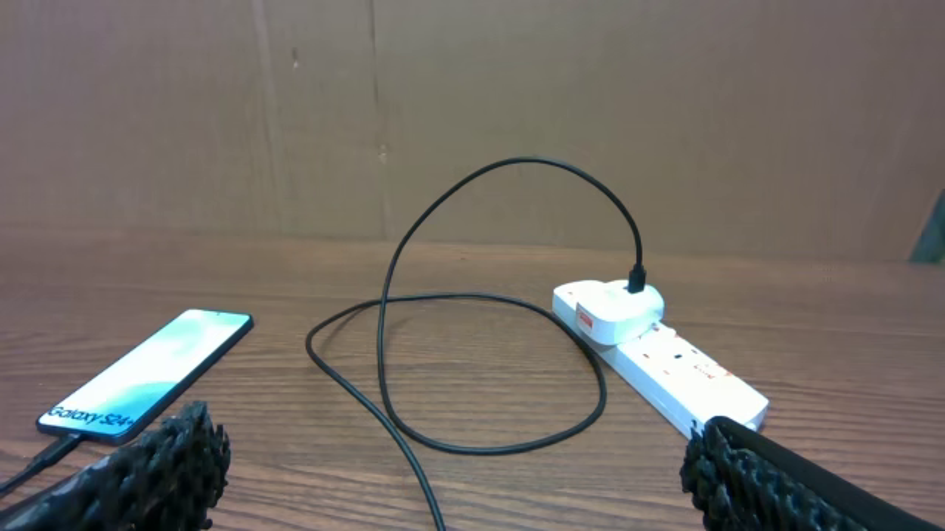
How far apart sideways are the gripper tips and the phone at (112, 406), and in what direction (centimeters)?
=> For the phone at (112, 406): 26.3 cm to the left.
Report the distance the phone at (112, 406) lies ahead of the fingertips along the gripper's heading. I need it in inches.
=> 7.9 in or so.
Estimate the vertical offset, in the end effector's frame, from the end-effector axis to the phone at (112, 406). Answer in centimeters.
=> For the arm to point straight at the phone at (112, 406), its up/down shift in gripper coordinates is 17.0 cm down.
